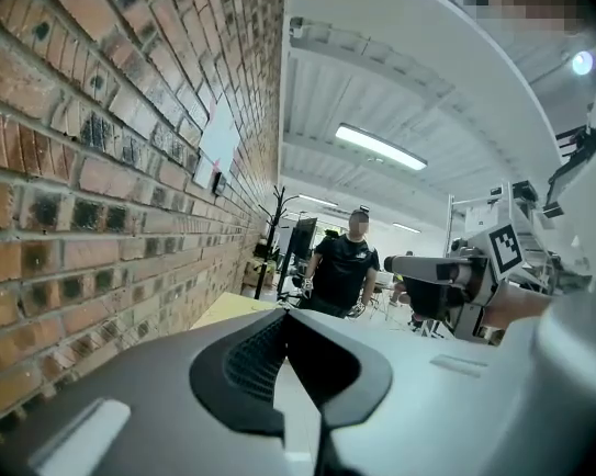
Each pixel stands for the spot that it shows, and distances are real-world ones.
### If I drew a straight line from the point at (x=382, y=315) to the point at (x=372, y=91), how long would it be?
4.24 m.

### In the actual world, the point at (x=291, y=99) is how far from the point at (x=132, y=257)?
2.22 m.

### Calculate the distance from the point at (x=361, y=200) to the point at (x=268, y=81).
3.83 m.

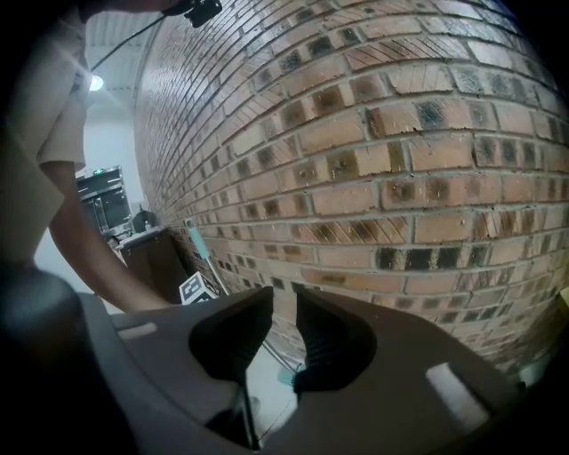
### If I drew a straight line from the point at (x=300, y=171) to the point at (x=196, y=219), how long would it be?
0.63 m.

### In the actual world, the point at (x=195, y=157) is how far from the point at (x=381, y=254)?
0.68 m.

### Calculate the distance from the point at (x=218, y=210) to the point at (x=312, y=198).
0.37 m.

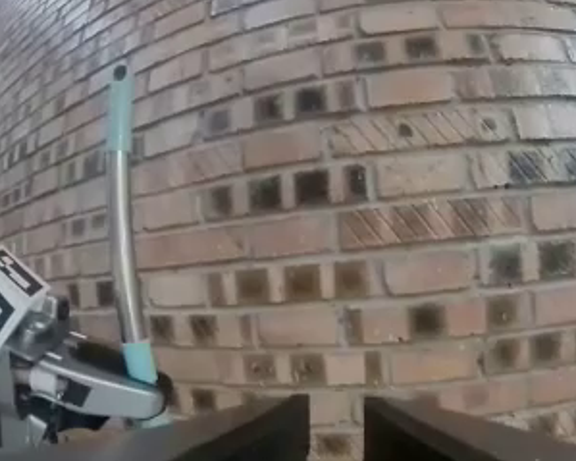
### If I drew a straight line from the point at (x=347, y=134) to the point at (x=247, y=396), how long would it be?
0.40 m.

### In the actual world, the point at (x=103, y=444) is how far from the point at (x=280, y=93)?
0.43 m.

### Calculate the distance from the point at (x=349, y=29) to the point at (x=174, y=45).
0.31 m.

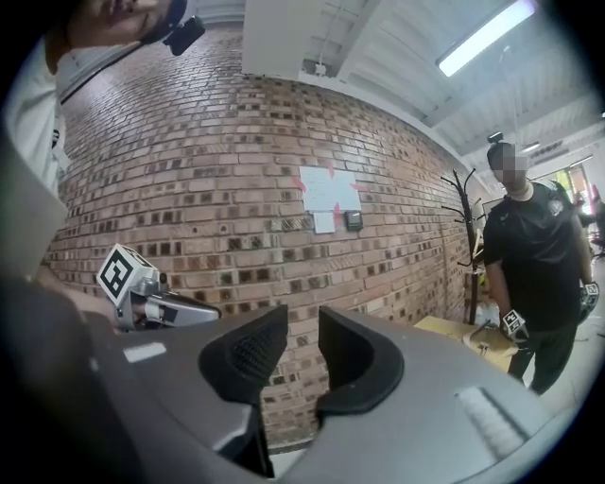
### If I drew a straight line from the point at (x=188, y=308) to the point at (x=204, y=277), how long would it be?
0.37 m.

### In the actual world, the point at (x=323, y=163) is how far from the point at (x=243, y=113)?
0.50 m.

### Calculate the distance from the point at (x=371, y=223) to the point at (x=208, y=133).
0.91 m.

